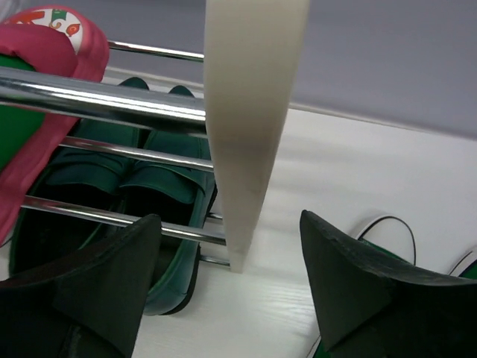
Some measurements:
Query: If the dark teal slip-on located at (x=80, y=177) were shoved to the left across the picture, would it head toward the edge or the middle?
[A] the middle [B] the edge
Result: [B] the edge
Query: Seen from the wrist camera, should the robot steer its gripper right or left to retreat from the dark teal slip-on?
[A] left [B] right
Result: [B] right
